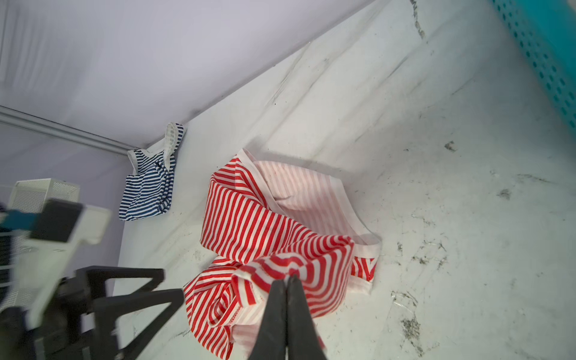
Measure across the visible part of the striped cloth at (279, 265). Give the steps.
Actual span ~ 23.2 cm
Edges: (206, 247), (371, 288)
Span in pixels = sqrt((371 - 206)**2 + (288 - 247)**2) = 170 px
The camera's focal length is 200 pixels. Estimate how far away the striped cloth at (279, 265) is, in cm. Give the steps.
Distance from the camera = focal length * actual span / span in pixels = 200 * 23.2 / 170 = 27.3 cm
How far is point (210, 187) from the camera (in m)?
0.328
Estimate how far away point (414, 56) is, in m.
0.240
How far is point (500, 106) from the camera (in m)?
0.187
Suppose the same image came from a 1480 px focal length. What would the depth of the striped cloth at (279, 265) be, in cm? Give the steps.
Distance from the camera = focal length * actual span / span in pixels = 1480 * 23.2 / 170 = 202.0 cm
